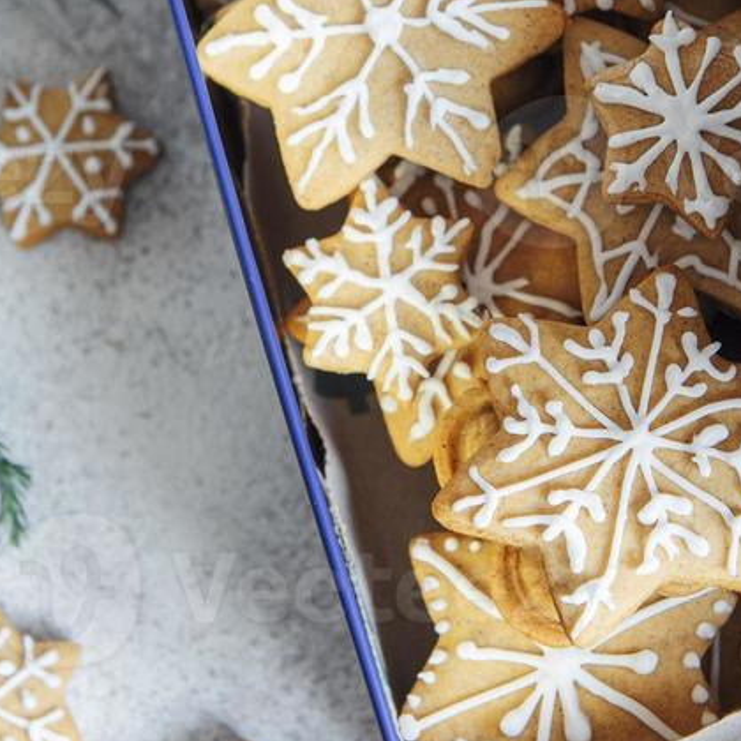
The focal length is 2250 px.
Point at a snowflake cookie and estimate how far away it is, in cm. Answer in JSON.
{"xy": [625, 457], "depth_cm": 44.2}
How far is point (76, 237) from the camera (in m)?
0.536
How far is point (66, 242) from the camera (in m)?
0.536
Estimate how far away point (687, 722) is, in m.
0.466
